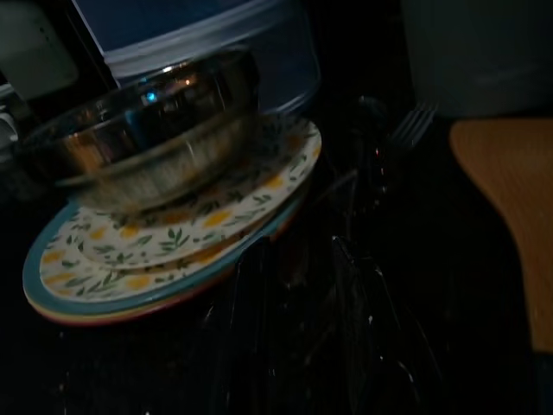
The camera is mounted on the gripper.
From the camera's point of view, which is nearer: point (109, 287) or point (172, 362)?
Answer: point (172, 362)
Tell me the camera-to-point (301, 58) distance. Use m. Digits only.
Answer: 0.359
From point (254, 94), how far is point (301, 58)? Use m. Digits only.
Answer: 0.155
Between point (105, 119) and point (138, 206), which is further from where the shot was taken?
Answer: point (105, 119)
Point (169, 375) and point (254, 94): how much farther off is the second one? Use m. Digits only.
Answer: 0.070
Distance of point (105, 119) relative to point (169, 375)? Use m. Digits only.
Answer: 0.211
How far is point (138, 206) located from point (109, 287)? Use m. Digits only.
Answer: 0.054
